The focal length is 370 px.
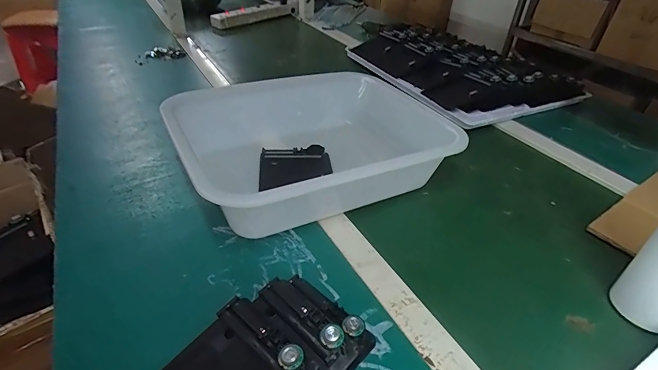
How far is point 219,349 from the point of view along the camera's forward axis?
32.6cm

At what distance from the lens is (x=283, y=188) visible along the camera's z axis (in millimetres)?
389

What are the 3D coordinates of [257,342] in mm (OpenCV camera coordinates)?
(-62, 136, 318)

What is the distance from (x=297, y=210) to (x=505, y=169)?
0.381 metres

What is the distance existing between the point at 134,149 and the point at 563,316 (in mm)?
658

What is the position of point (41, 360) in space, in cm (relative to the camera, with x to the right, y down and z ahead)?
(-36.0, 22.0, 46.3)

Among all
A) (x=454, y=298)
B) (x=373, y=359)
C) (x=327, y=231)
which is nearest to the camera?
(x=373, y=359)

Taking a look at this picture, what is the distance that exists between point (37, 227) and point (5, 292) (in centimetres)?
10.9

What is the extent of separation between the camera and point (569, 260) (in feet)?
1.514

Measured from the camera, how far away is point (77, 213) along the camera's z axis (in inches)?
20.81

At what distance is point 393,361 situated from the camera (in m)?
0.344

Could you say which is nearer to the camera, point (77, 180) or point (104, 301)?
point (104, 301)

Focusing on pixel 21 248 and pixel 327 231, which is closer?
pixel 327 231

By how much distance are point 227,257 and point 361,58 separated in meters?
0.736

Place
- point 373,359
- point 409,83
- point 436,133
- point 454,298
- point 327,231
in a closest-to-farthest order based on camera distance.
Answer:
point 373,359
point 454,298
point 327,231
point 436,133
point 409,83

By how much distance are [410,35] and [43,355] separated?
1012 millimetres

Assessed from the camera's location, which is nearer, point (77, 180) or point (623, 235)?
point (623, 235)

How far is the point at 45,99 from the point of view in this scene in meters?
1.509

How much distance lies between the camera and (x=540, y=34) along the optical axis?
6.278 ft

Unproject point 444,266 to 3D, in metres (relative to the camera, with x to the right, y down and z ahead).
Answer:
(0.140, 0.099, 0.448)

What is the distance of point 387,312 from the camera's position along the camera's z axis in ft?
1.265

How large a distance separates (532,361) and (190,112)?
501 millimetres

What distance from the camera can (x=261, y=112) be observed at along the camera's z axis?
0.589 metres
